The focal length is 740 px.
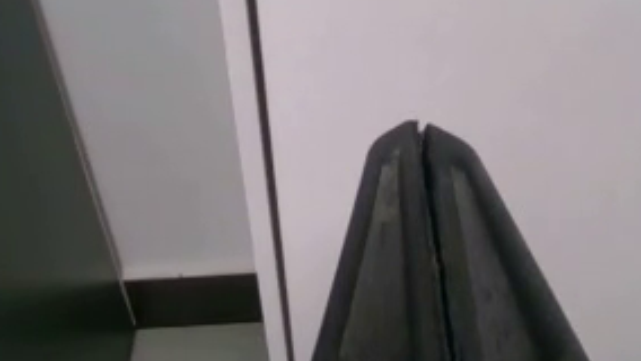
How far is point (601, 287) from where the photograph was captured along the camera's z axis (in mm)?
369

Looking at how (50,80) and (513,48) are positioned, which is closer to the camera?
(513,48)

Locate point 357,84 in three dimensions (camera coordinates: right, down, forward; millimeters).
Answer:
(14, -36, 280)

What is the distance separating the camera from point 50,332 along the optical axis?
54.9 centimetres

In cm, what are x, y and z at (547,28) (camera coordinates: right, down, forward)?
(8.2, -5.5, 26.8)

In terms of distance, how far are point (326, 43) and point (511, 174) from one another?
0.336ft

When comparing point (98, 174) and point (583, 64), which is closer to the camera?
point (583, 64)

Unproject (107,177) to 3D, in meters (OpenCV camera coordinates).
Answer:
(-0.186, -0.003, 0.662)

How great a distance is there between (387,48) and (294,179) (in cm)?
7.0

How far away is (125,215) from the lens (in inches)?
27.37

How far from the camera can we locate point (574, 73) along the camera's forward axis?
282 mm

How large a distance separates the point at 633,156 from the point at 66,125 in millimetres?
434

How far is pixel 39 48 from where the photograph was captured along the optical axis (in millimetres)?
544

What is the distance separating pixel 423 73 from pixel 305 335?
0.17 metres

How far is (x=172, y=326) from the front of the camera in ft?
2.56

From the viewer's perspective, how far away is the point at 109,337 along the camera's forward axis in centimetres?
69.2

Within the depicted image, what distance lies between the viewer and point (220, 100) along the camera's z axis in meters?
0.61

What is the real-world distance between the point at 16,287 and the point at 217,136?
208 millimetres

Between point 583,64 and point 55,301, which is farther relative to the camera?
point 55,301

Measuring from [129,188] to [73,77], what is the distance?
0.393 feet

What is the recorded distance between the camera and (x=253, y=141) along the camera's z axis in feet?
0.96
